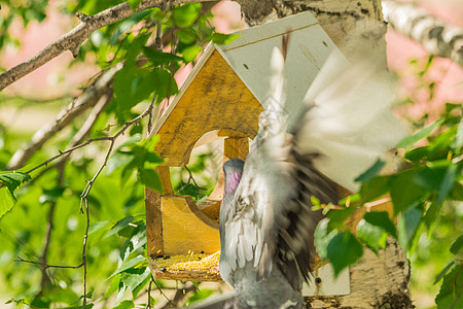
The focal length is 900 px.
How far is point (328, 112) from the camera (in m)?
0.897
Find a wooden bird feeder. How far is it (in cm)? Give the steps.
Location: (229, 117)
Edges: (151, 270), (289, 16)
Size in the image = sqrt((289 - 151)^2 + (270 - 16)^2) = 289 px
Actual size ≈ 35.0 cm
Depth = focal length * actual size / size in the image = 900 * 35.0 / 289 = 109.0 cm
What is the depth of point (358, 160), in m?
0.917
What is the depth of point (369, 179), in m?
0.794
